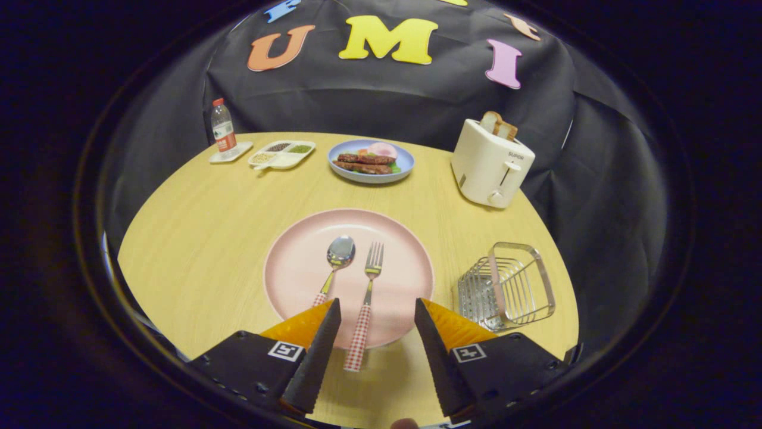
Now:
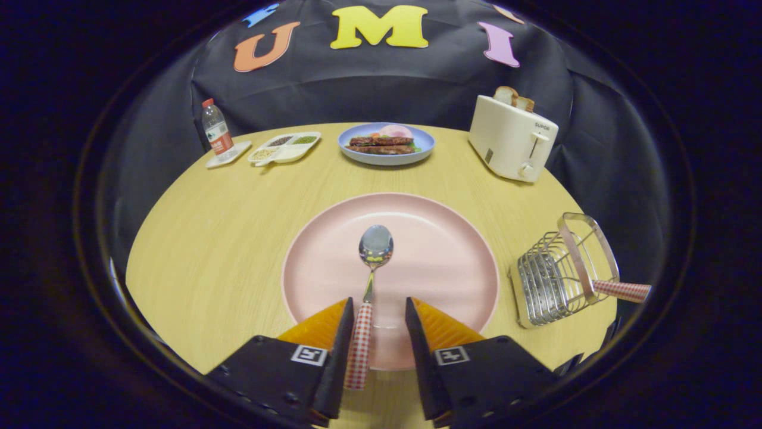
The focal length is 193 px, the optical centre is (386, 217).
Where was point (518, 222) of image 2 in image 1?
[475, 244]
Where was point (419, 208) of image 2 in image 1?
[381, 225]
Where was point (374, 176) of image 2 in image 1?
[353, 191]
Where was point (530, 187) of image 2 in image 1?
[498, 213]
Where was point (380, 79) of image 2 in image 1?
[379, 94]
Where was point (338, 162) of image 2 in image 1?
[325, 174]
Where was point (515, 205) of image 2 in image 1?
[477, 228]
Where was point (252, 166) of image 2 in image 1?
[250, 168]
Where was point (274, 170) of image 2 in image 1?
[269, 175]
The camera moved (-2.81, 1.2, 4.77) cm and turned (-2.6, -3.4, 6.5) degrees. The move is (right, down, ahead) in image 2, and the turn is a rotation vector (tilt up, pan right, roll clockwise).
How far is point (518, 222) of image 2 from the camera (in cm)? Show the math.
In image 1: (475, 244)
Lens distortion: too large to triangulate
Depth by eye ≈ 24.0 cm
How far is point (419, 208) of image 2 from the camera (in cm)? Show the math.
In image 1: (381, 225)
Lens distortion: small
Without the rotation = (381, 225) rotated by (2.6, 3.4, -6.5) degrees = (393, 216)
Shift in x = 393 − 419 = -26 px
Pixels from centre = 393 − 386 = 7 px
Depth = (focal length × move right − pixels from centre × move ahead) ÷ shift = (193 × (-2.81) − 7 × 4.77) ÷ (-26) = (-542.33 − 33.39) ÷ (-26) = -575.72 ÷ (-26) = 22.1 cm
